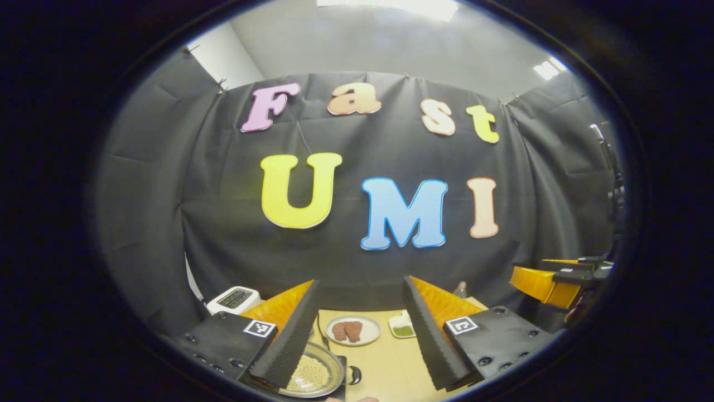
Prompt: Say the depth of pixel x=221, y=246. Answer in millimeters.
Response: approximately 675 mm

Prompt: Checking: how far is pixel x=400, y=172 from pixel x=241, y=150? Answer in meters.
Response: approximately 0.772 m

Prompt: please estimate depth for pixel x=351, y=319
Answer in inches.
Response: approximately 24.7 in

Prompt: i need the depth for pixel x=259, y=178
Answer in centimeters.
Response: approximately 70.3 cm

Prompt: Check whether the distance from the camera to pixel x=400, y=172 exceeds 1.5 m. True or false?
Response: false

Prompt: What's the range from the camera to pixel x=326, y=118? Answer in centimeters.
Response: approximately 74.8 cm

